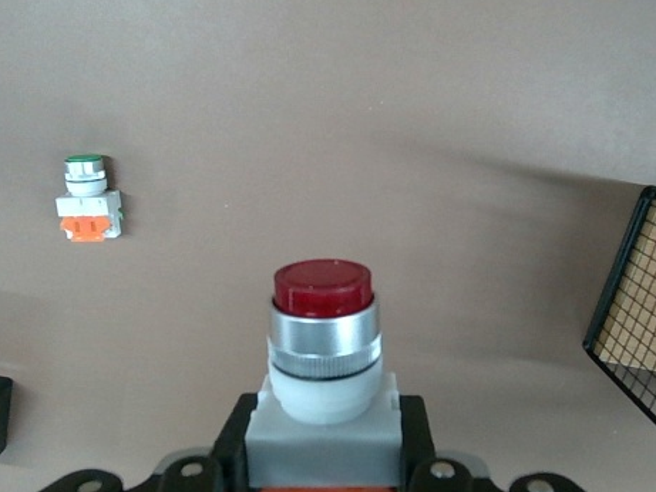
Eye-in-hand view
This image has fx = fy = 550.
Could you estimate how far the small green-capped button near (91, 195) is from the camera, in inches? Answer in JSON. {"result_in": 16.6}
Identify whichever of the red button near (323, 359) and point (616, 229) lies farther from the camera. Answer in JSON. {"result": "point (616, 229)"}
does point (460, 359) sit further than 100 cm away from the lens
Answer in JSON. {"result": false}
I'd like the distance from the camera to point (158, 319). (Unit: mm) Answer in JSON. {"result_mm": 480}
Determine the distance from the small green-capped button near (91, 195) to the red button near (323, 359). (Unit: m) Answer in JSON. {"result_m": 0.350}
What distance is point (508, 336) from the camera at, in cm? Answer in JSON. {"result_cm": 48.9}
